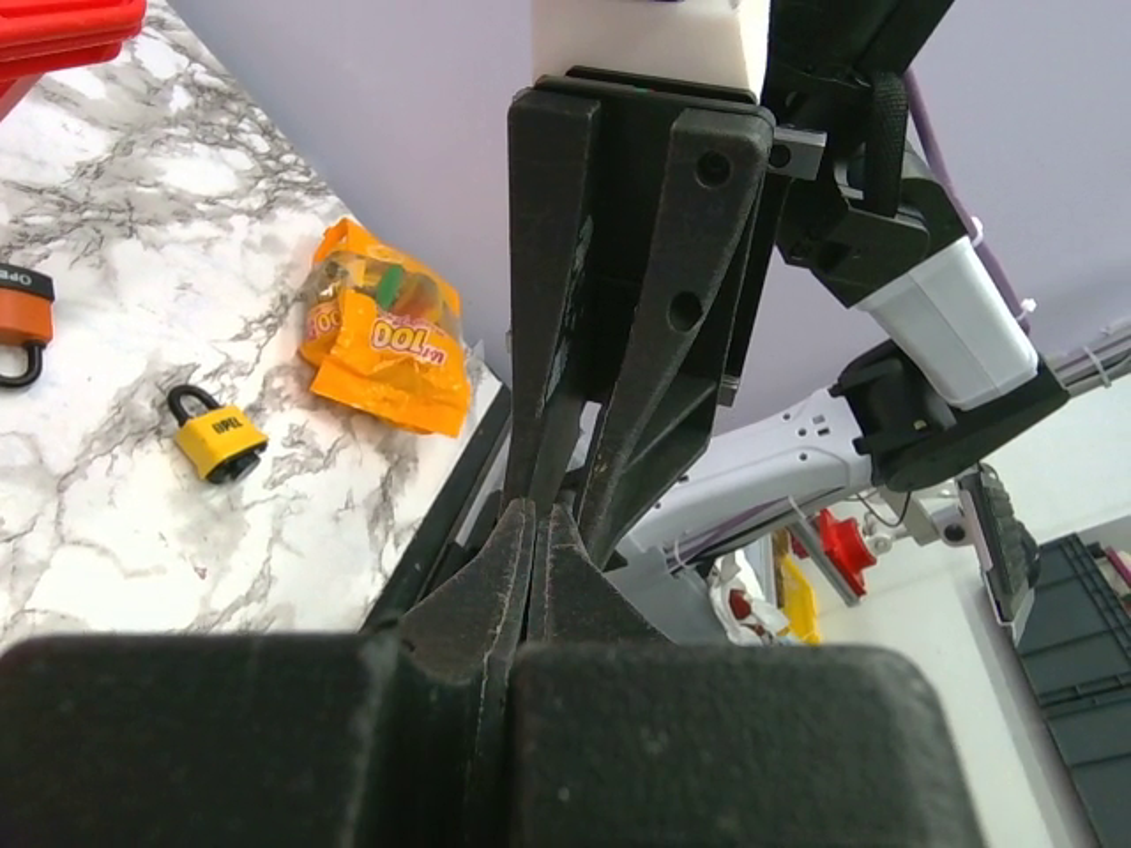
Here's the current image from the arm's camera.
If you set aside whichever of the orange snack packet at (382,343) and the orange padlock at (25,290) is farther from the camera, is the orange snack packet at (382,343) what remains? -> no
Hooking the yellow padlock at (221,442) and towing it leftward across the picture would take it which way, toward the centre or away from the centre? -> away from the centre
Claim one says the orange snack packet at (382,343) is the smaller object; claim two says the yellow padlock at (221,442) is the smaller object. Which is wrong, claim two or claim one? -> claim one
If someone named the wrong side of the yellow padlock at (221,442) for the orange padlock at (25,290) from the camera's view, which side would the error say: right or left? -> right
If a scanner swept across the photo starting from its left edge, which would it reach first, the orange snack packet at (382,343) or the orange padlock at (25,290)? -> the orange padlock
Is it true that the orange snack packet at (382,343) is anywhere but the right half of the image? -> yes
